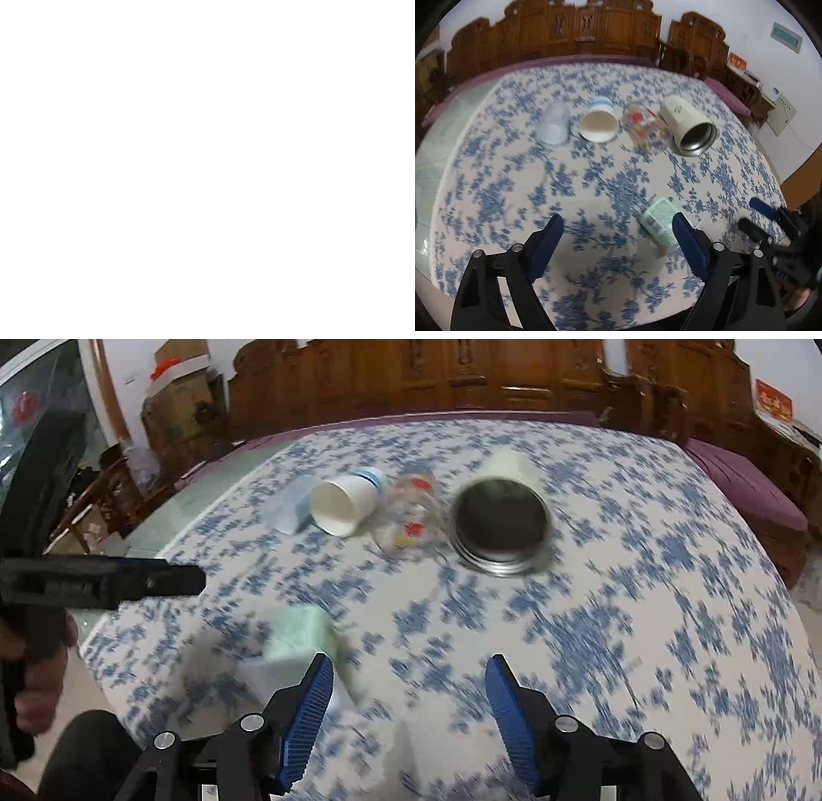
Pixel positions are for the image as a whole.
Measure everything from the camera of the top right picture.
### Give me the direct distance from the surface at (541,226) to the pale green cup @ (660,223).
roughly 6.4 inches

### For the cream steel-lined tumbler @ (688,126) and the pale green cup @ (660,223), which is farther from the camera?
the cream steel-lined tumbler

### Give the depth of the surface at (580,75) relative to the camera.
roughly 18.4 inches

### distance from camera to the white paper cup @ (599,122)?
roughly 10.5 inches

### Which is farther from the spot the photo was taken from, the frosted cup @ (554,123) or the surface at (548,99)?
the surface at (548,99)

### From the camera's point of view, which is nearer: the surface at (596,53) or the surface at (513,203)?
the surface at (513,203)

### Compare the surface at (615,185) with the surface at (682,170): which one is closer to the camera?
the surface at (615,185)

